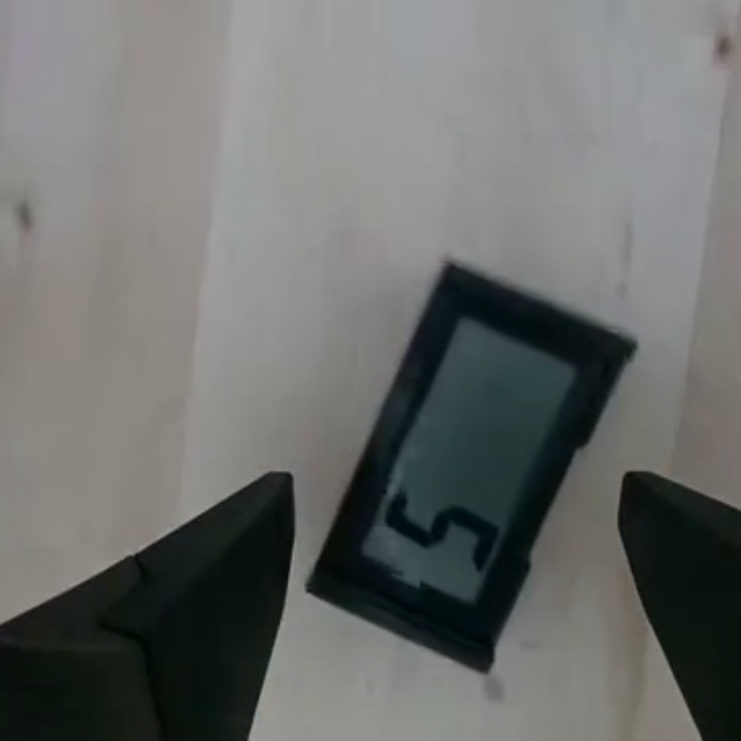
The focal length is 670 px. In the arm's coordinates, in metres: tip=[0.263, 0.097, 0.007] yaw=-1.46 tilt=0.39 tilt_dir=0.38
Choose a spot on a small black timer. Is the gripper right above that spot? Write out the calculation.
Small black timer: at (470, 464)
Going straight down, the gripper lands at: (454, 491)
Error right in the image ≈ 0.003 m
Error up in the image ≈ 0.005 m
Image right, in the arm's axes = (cos(yaw), sin(yaw)) = (cos(-1.46), sin(-1.46)) = (0.111, -0.994)
Image up, in the arm's axes = (-sin(yaw), cos(yaw)) = (0.994, 0.111)
Move = error right · image right + error up · image up = 0.003 · (0.111, -0.994) + 0.005 · (0.994, 0.111) = (0.005, -0.002) m
New position = tip + move = (0.263, 0.097) + (0.005, -0.002) = (0.268, 0.095) m
Length of the move = √(0.005² + (-0.002)²) = 0.005 m
Lined up (within 0.02 m)? 0.005 < 0.02, so yes
